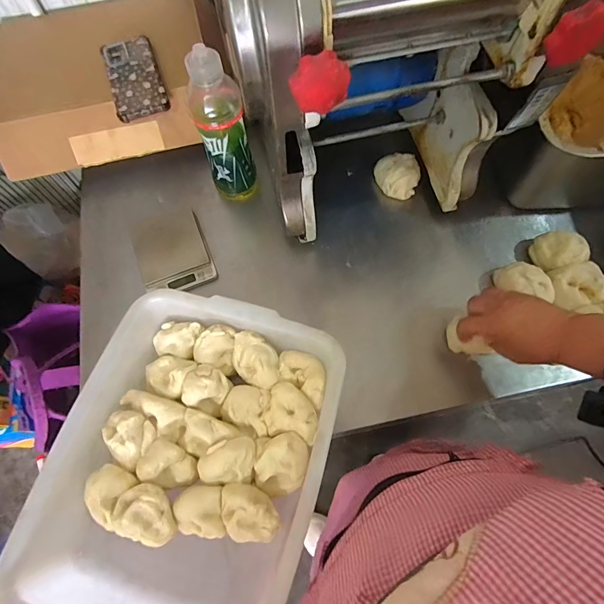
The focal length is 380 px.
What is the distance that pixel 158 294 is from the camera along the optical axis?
0.457 metres

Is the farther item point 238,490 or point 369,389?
point 369,389

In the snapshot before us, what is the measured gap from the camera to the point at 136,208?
0.624 m

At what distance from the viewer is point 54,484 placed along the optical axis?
1.296 feet

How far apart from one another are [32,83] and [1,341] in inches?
17.76

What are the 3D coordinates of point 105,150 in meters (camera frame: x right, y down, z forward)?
(-0.318, -0.245, 0.611)

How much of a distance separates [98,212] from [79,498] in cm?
42.8

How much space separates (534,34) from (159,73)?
1.686 feet

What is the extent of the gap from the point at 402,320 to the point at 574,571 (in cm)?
41.1

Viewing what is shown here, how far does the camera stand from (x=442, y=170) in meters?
0.549

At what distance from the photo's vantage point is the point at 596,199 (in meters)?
0.575

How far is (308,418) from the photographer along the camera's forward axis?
1.422 feet

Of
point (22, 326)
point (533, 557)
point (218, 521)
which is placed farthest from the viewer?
point (22, 326)

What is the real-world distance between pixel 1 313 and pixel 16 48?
46.6 centimetres

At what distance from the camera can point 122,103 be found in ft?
1.862

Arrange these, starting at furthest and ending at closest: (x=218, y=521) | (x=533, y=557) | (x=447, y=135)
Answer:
(x=447, y=135)
(x=218, y=521)
(x=533, y=557)

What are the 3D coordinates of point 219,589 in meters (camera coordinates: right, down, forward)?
(-0.093, 0.323, 0.424)

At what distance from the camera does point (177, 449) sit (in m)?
0.437

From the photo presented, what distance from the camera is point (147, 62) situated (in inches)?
23.60

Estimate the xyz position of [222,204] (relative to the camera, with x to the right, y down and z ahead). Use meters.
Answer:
(-0.133, -0.163, 0.630)

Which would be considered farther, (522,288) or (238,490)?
(522,288)

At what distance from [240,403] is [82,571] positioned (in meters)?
0.246

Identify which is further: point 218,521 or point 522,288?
point 522,288
